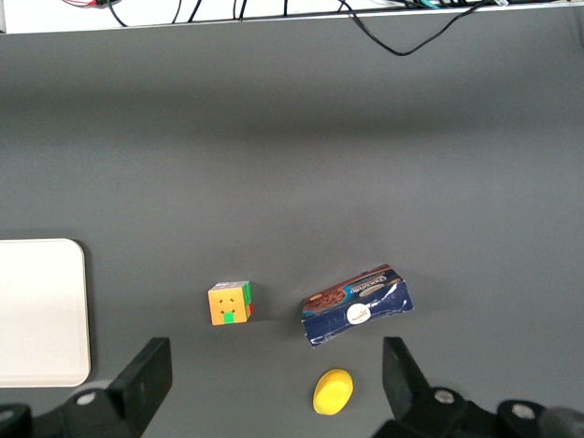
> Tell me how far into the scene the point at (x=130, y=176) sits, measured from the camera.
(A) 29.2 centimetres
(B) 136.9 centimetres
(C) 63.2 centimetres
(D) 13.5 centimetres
(C)
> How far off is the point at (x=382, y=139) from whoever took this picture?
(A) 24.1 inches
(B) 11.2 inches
(A)
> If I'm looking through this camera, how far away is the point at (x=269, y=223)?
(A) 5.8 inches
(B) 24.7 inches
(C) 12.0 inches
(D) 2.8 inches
(B)
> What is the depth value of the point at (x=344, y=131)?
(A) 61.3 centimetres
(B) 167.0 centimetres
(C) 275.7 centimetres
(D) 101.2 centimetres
(A)
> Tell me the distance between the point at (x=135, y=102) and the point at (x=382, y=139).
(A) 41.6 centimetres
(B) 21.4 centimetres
(A)
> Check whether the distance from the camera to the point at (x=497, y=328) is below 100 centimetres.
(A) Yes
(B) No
(A)
